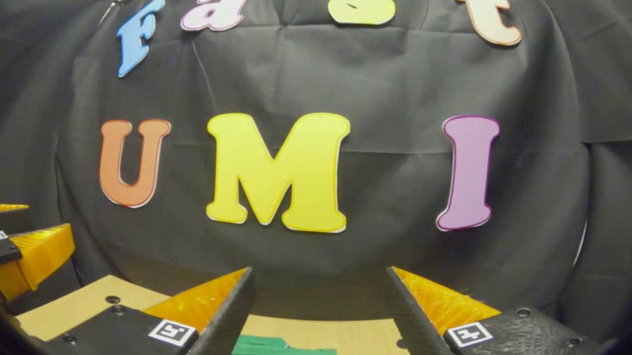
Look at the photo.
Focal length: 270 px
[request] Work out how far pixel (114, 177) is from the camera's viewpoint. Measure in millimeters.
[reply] It's 601 mm away.
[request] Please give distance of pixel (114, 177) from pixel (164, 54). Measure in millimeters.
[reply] 465 mm
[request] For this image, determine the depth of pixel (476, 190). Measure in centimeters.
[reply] Close to 51 cm.
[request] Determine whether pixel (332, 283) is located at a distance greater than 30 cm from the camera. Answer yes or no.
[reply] Yes.
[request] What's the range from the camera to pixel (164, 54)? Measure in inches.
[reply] Roughly 25 in from the viewpoint.
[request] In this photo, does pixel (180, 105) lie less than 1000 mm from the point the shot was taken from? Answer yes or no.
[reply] Yes.
